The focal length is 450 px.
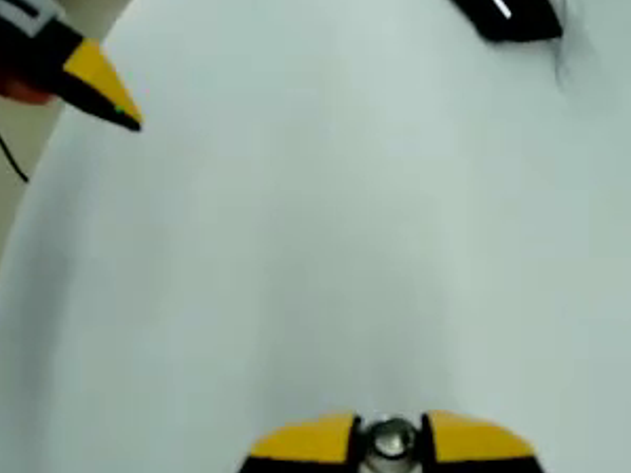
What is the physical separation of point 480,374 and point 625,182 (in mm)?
150

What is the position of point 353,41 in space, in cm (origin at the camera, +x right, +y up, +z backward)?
(2.6, 15.1, -32.0)

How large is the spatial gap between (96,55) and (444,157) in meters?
0.20

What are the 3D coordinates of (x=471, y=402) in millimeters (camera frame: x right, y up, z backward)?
(66, -75, -178)

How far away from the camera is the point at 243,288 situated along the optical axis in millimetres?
228

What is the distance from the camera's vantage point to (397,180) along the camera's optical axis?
245mm

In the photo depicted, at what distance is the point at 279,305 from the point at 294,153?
98 millimetres

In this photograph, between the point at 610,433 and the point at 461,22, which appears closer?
the point at 610,433

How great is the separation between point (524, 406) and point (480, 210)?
0.351 feet

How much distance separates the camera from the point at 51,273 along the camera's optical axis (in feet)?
0.84

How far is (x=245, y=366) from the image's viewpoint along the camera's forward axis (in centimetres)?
20.6

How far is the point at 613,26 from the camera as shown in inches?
11.54

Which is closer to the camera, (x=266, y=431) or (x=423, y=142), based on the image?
(x=266, y=431)

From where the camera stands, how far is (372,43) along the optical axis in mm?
315

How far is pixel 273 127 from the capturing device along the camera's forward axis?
0.929 ft

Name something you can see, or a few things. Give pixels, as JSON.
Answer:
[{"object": "thin metal spring", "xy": [387, 448]}]

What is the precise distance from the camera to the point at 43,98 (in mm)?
190

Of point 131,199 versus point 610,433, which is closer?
point 610,433
